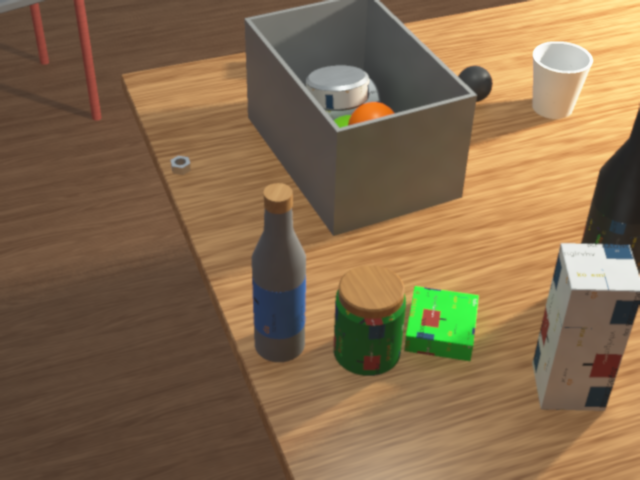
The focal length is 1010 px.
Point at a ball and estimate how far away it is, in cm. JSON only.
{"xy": [477, 81], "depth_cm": 155.3}
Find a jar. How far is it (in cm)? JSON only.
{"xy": [369, 320], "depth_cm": 110.6}
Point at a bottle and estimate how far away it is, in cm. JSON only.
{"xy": [279, 281], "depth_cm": 109.5}
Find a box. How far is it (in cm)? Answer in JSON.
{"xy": [441, 323], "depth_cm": 119.6}
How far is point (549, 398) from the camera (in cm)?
112.4
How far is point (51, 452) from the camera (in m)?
2.163
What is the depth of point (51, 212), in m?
2.752
